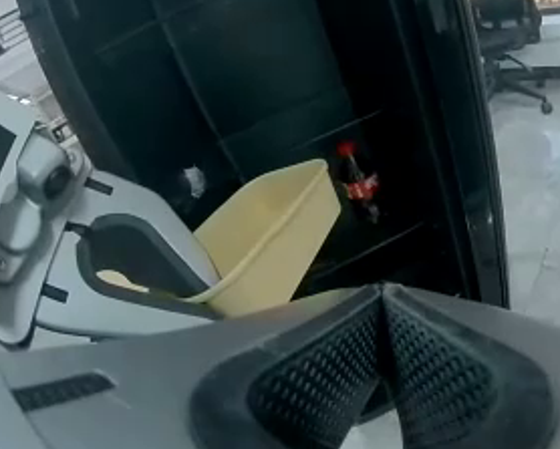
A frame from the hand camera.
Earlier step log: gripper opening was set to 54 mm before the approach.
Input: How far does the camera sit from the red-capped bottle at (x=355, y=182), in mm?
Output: About 464 millimetres.
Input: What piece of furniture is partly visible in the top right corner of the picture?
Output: It is a dark office chair with wheels.
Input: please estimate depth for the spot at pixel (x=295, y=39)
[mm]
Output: I'd say 482 millimetres.
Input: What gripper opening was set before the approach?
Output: The gripper opening was set to 54 mm.
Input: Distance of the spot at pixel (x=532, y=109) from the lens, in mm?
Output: Its depth is about 1120 millimetres.
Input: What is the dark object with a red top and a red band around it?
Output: a bottle
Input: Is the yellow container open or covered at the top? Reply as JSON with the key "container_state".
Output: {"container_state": "open"}
